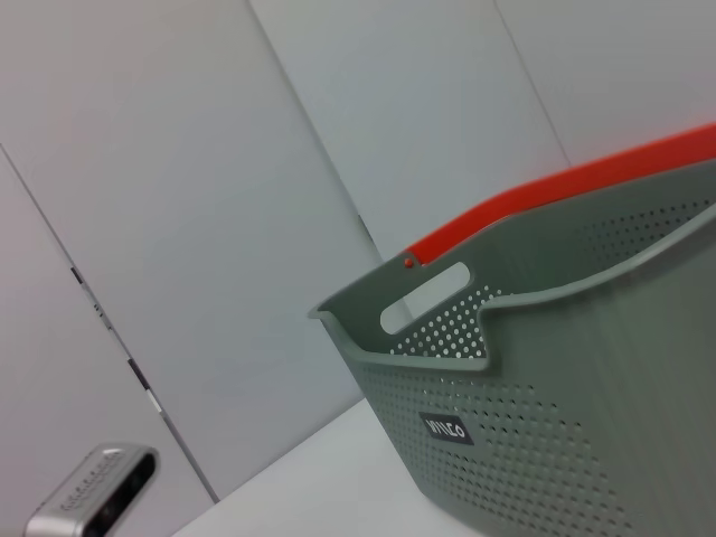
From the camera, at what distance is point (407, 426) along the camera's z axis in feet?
1.705

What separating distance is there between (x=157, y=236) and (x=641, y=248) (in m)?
0.583

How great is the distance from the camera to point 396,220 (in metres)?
0.906

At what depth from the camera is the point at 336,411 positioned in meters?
0.942

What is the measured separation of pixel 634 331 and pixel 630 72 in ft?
1.003

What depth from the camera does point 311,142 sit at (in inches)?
37.71

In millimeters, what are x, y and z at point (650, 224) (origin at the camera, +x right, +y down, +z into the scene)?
(231, -38, 554)

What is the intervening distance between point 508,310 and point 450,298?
0.344 meters

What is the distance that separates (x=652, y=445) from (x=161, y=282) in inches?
27.13

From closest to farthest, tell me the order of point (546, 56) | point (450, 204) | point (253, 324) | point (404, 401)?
point (404, 401), point (546, 56), point (450, 204), point (253, 324)

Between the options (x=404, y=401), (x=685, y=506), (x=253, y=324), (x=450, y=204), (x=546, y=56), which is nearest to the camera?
(x=685, y=506)

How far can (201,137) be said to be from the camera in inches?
35.43

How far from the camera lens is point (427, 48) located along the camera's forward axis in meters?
0.698

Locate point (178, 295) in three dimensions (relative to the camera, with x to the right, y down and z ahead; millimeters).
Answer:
(-242, 33, 879)

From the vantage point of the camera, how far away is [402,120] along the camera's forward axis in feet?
2.590

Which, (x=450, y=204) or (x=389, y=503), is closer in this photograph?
(x=389, y=503)

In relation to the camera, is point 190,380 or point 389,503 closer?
point 389,503

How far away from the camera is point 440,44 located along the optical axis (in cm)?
68.2

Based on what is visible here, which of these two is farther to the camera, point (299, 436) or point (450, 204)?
point (299, 436)

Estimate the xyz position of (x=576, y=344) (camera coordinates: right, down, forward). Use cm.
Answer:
(9.5, 3.3, 30.6)

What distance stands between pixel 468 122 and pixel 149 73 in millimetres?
433

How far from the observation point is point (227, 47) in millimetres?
917

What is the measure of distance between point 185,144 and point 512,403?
2.141 feet
